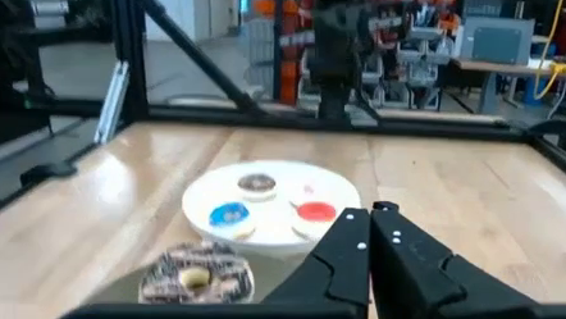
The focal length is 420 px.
> Give the depth of the surface at <133, 21> relative to the camera. Report lengths in inches. Roughly is fine.
28 inches
> Estimate the distance between the camera and the surface at <18, 141>. Report lengths in inches. Roughly is fine.
115 inches
> How far is the surface at <532, 278> from where the picture was taken? Report lengths in inches. Roughly is fine.
14 inches
> Please tell me the depth of the surface at <457, 17> as seen from the camera. Report lengths in inches. Roughly is fine.
81 inches
> What's the front-to-back distance from the surface at <13, 217> to the surface at <419, 48>, relative to the camera? Report lengths in inches. Roughly is fine.
62 inches
